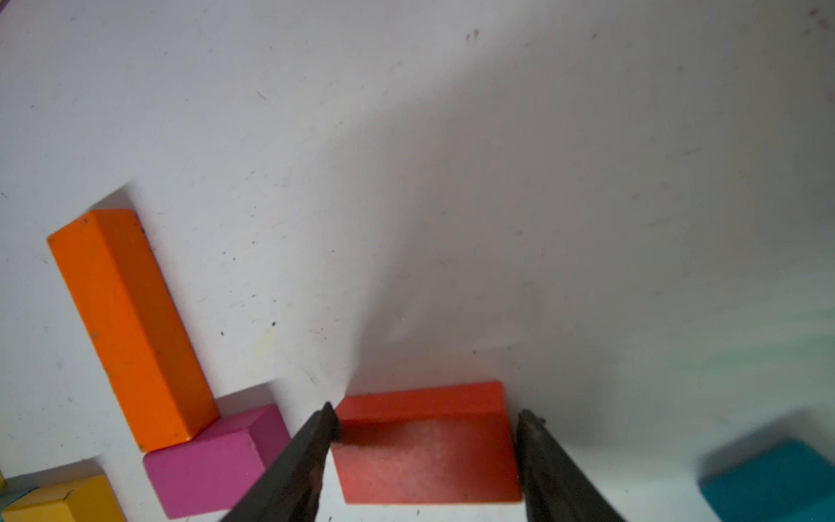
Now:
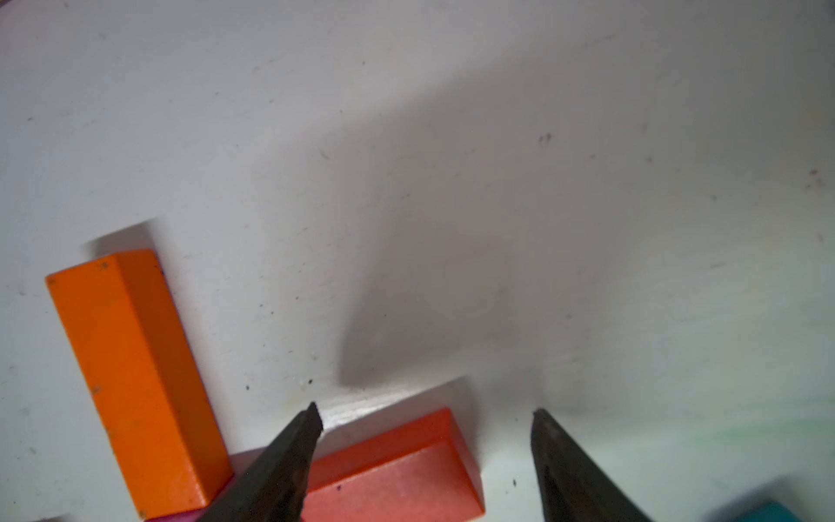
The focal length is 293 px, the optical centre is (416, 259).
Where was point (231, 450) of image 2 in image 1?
[216, 394]
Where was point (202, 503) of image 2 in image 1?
[187, 438]
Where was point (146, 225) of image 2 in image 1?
[126, 188]
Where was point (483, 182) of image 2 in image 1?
[412, 98]
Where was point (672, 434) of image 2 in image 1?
[652, 362]
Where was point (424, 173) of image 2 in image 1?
[354, 98]
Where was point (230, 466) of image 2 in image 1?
[216, 407]
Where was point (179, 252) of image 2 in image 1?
[153, 209]
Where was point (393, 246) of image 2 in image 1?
[333, 180]
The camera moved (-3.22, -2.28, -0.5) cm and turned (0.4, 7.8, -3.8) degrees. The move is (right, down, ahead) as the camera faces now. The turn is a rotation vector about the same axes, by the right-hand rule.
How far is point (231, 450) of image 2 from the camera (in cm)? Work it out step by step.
In image 1: (216, 394)
Lens distortion: small, but non-square pixels can throw off triangulation
Depth: about 11.8 cm
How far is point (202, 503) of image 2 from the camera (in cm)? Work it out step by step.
In image 1: (187, 438)
Lens distortion: small, but non-square pixels can throw off triangulation
Depth: about 10.7 cm
